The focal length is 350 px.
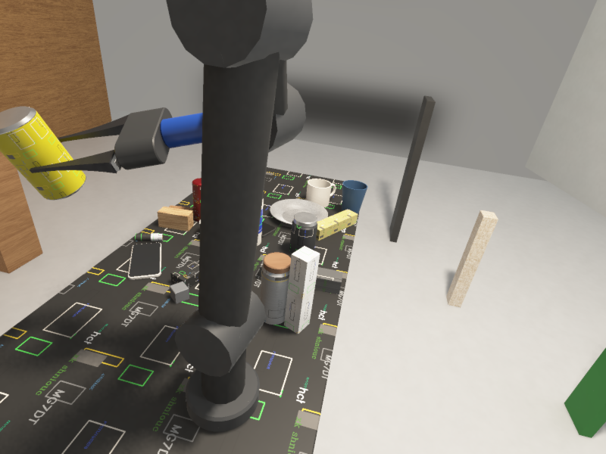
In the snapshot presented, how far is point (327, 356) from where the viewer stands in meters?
0.692

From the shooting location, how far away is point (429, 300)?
2327 millimetres

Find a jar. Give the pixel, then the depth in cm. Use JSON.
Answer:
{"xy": [303, 231], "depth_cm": 94.2}

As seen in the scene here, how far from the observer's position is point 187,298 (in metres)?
0.789

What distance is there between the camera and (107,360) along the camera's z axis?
633 millimetres

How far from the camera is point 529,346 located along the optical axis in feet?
6.721

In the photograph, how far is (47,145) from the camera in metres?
0.477

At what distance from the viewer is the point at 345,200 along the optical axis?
1.225 meters

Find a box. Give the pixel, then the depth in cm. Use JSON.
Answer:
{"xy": [186, 275], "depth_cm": 82.2}

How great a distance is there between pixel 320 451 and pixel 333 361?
0.459 m

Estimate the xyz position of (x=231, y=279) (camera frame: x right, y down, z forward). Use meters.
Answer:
(-0.087, 0.064, 0.425)

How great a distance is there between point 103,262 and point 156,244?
133 millimetres

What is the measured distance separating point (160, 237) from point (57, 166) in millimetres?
523

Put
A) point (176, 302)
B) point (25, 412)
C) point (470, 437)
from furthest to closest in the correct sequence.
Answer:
point (470, 437), point (176, 302), point (25, 412)

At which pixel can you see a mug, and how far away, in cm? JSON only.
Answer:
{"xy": [320, 193], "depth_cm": 125.5}

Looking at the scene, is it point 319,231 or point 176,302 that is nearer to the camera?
point 176,302

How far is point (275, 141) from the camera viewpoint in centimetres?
44.8

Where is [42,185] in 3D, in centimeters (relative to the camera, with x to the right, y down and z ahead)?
(-37.4, -5.9, 50.0)

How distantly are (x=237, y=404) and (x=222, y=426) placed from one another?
0.119ft

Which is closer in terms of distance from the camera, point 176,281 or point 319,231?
point 176,281
